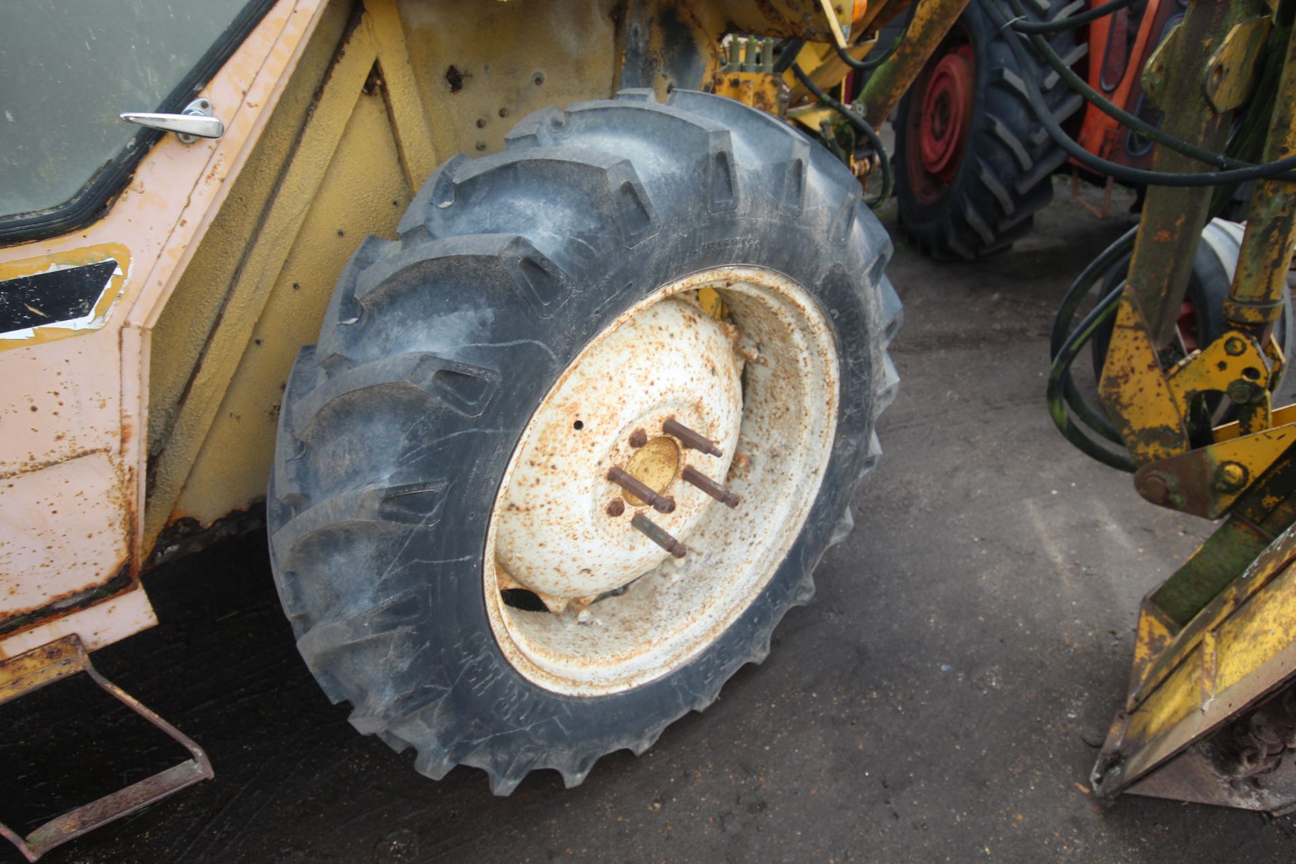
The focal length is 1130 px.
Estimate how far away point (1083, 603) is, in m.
2.663
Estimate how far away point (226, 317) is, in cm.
181.9
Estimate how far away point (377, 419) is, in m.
1.579
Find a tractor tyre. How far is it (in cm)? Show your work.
Position in the image: (563, 395)
Opposite edges: (371, 732), (791, 131)
Span in the image = √((791 − 371)² + (732 − 131)²) = 733 px
Actual span ≈ 118.0 cm
Depth = focal length × actual span / span in the image = 1130 × 118.0 / 733 = 181.9 cm
